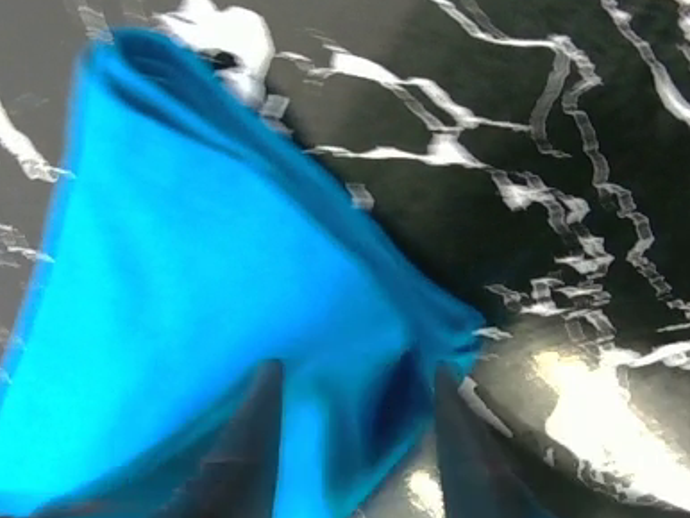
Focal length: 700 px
Operator: Relative to the camera, is point (580,274) nearer than point (142,493)? Yes or no?
Robot: no
Operator: What is the depth value of point (354,402)? I need it in inches. Write numbers in words.
Robot: seven inches
Operator: Please determine whether point (192,390) is closer to the camera than point (665,99). Yes or no?
Robot: no
Operator: the depth at point (213,365)? I need it in inches. Write numbers in words.
Robot: nine inches
Operator: Please tell me the depth of point (328,33) as seen from the camera. I need it in inches. Write numbers in words.
Robot: seven inches
Operator: Checking: how far is point (192,390) from point (142,493)? I need it in inches. Write numbers in words.
Robot: six inches
